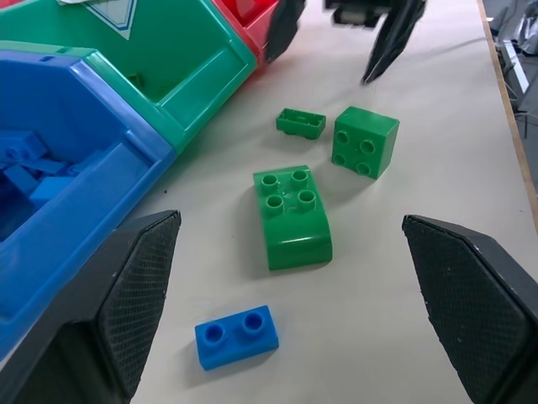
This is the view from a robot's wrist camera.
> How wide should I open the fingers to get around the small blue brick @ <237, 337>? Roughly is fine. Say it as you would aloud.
Two centimetres.
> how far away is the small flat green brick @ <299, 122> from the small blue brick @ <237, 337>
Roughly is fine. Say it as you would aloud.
Fifteen centimetres.
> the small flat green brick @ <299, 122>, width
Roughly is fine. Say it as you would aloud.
Two centimetres.
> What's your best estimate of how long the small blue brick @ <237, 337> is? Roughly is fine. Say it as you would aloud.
Three centimetres.
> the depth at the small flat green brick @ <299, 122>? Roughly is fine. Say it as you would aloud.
Twenty-three centimetres.
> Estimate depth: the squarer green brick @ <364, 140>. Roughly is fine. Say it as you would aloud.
Nineteen centimetres.
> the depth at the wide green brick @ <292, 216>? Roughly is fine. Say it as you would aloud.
Sixteen centimetres.
